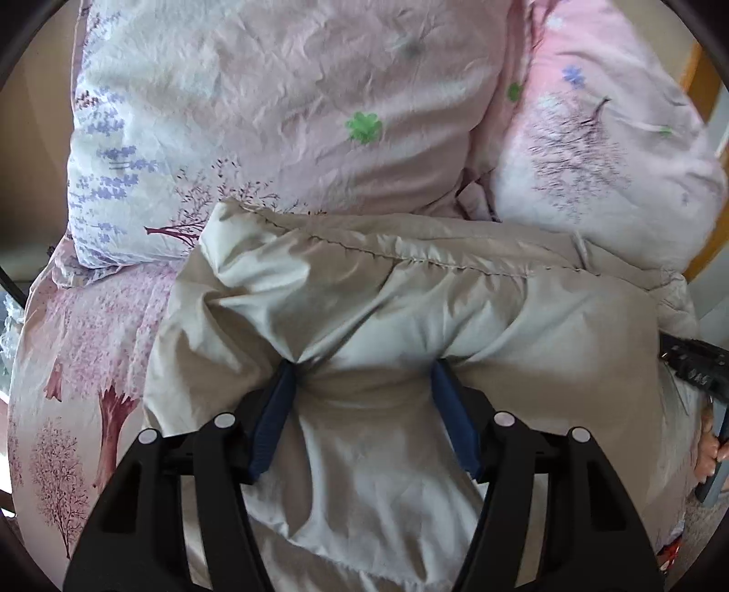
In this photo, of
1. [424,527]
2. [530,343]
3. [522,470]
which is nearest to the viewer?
[522,470]

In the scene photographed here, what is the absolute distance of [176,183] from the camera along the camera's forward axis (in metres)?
0.145

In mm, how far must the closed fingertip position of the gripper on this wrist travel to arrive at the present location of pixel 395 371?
21

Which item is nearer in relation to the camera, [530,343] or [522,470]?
[522,470]

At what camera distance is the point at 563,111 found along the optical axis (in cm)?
16.5

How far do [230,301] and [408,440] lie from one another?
0.093 m

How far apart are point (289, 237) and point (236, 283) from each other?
0.095 ft

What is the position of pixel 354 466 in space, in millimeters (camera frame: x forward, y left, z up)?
(101, 3, -69)

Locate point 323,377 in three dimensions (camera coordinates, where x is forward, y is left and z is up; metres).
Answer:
(0.115, 0.017, -0.033)

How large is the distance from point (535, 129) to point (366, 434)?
0.285 meters

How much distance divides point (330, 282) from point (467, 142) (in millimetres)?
195

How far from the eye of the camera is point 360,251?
11.5 cm

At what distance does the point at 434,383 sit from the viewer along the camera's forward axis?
0.372 feet

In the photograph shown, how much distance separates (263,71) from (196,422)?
184 millimetres

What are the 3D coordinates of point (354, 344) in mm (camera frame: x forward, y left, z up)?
(112, 3, -18)

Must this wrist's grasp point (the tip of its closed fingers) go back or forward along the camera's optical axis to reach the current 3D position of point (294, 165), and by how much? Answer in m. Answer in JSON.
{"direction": "forward", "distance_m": 0.028}

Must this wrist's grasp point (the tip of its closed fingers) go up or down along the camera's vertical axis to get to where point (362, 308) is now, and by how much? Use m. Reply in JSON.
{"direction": "up", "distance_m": 0.031}

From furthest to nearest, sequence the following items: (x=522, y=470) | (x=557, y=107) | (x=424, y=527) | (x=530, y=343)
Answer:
(x=557, y=107) > (x=530, y=343) > (x=424, y=527) > (x=522, y=470)

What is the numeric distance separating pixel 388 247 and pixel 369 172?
0.085 m

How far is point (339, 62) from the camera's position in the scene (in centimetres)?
12.5

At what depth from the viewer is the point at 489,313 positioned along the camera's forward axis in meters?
0.111

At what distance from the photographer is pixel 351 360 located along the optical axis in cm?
11.3

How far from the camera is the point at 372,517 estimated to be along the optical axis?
9.2 centimetres

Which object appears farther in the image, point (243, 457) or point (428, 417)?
point (428, 417)

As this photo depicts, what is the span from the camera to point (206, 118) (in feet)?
0.414

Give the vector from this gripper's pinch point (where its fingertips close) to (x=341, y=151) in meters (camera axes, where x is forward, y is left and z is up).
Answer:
(0.030, 0.013, 0.129)

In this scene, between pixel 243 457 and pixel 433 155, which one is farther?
pixel 433 155
